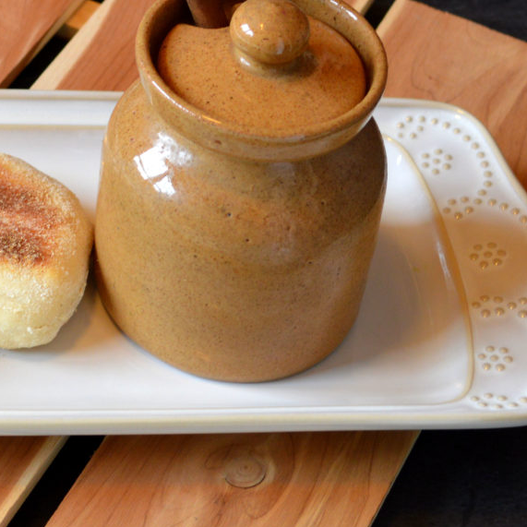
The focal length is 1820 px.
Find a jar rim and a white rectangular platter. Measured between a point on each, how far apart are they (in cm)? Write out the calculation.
Jar rim: pixel (277, 137), depth: about 53.4 cm
White rectangular platter: pixel (82, 381), depth: about 60.2 cm
Difference across the image: about 9.6 cm
Depth difference = 60.2 - 53.4 = 6.8 cm
Straight-line distance = sqrt(difference across the image^2 + depth difference^2) = sqrt(9.6^2 + 6.8^2) = 11.8 cm
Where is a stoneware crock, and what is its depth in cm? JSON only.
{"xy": [237, 209], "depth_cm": 55.8}
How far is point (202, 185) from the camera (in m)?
0.559
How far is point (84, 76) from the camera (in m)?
0.728
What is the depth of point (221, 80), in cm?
55.2
